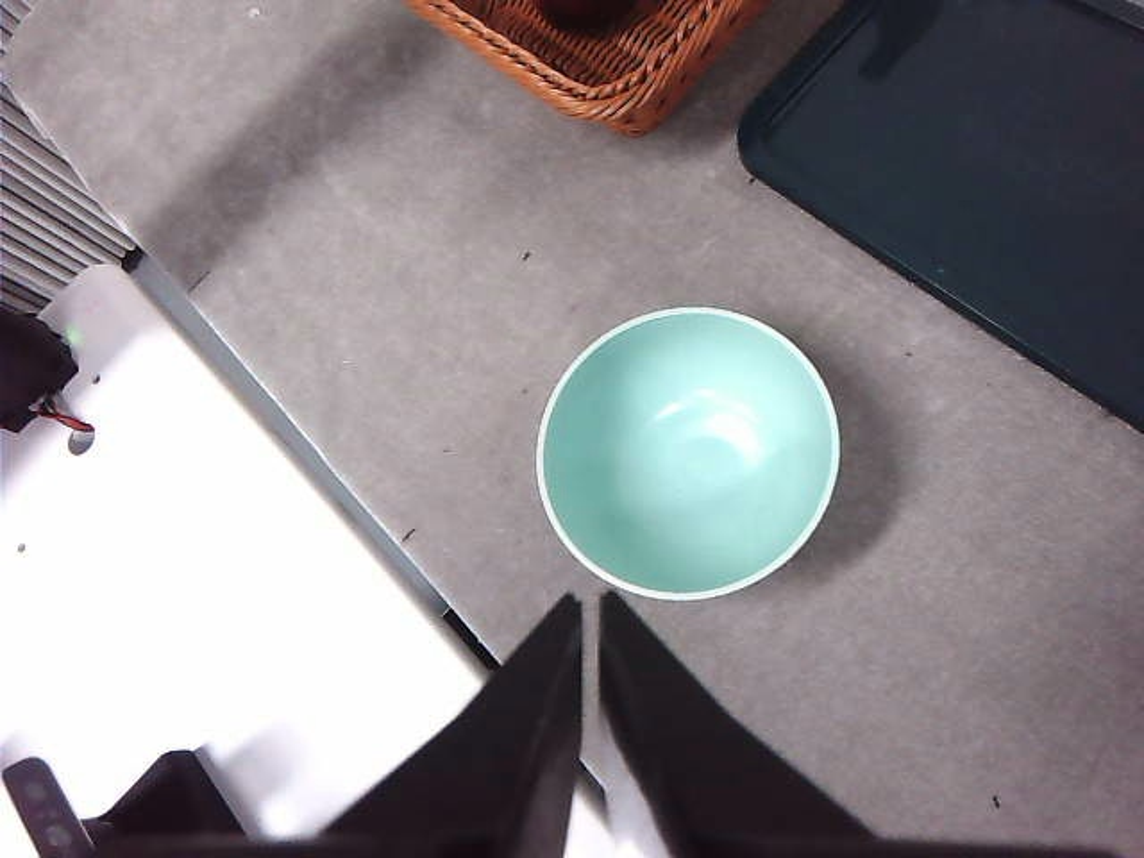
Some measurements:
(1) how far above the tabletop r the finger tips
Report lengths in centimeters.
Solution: 23.5cm
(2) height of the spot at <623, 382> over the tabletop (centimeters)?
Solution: 3.3cm
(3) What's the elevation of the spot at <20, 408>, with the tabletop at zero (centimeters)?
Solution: 1.6cm
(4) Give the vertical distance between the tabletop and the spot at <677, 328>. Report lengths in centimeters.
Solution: 4.6cm
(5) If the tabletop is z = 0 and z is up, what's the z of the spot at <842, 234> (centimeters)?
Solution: 0.0cm
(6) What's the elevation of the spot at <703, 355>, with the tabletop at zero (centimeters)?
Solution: 2.7cm
